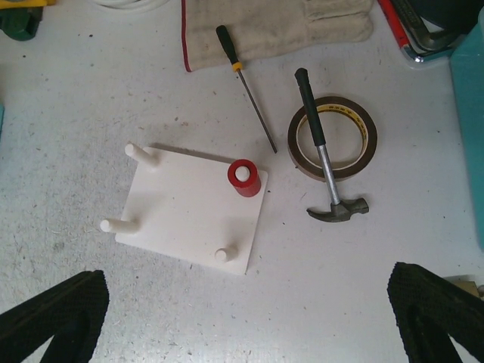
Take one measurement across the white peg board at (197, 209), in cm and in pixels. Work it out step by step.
Physical span ~ 16.1 cm
Edges: (129, 193), (257, 224)
Span in the image = sqrt((257 - 129)**2 + (224 - 193)**2) = 132 px
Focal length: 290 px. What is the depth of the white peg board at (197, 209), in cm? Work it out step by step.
Distance = focal length * physical span / span in the image = 290 * 16.1 / 132 = 35.4 cm
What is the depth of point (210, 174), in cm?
35.0
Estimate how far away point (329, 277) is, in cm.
32.1
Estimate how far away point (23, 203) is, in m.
0.384
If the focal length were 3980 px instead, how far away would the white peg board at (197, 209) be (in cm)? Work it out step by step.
Distance = focal length * physical span / span in the image = 3980 * 16.1 / 132 = 485.4 cm
